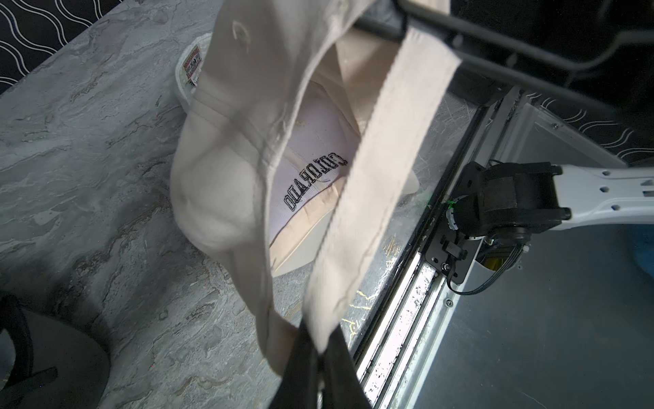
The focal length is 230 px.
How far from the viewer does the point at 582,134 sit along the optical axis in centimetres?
45.1

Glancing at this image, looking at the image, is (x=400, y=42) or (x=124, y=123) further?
(x=124, y=123)

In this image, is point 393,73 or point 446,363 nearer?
point 393,73

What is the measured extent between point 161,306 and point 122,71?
392mm

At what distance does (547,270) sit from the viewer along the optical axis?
1.233ft

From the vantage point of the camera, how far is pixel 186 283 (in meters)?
0.34

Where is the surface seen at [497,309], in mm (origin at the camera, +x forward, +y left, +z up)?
(355, -274, -169)

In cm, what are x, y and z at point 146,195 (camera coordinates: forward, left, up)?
(36.2, 27.7, -0.3)

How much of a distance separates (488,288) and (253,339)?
36.7cm

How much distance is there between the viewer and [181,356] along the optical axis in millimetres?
312

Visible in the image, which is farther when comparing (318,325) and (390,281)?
(390,281)

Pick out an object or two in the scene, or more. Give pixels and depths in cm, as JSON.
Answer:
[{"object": "cream fabric strap", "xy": [382, 159], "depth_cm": 7.0}]

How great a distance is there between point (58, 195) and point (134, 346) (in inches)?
9.70

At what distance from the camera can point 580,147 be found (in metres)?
0.44

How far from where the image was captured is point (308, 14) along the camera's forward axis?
0.235 feet

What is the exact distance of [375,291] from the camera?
35.3cm

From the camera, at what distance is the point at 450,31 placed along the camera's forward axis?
64 mm

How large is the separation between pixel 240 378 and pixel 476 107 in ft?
1.95
